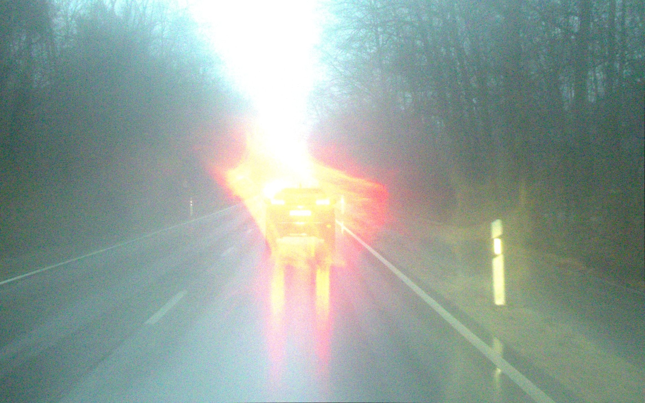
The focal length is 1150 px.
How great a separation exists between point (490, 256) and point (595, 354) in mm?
3438

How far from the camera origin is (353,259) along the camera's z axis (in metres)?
27.8

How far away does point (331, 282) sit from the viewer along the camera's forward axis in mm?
27541

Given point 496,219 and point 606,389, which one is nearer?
point 606,389

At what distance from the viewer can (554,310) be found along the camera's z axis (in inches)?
559

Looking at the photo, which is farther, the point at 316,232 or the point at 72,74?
the point at 72,74

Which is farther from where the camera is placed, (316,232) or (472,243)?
(316,232)

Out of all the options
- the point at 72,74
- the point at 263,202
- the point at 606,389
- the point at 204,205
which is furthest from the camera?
the point at 204,205

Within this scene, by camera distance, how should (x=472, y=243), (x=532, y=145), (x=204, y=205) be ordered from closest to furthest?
(x=472, y=243) → (x=532, y=145) → (x=204, y=205)

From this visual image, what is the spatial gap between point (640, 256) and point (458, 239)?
613 inches

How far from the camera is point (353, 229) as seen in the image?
90.9 feet

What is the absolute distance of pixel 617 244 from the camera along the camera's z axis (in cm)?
2949

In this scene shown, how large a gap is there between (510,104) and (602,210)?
8.08 m

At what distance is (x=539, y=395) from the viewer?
8560mm

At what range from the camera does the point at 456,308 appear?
1468 cm

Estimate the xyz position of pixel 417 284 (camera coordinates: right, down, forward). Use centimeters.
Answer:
(154, 137, 1834)

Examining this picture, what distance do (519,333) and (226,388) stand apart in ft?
14.6

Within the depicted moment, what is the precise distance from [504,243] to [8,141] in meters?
32.8

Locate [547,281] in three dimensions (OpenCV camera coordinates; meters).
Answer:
(2.83, 1.04, 14.34)

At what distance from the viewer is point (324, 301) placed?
27539mm

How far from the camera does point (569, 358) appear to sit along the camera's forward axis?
33.5 ft

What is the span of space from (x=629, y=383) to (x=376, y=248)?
18652mm

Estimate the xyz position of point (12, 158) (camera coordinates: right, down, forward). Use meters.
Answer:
(-11.75, -1.50, 44.01)
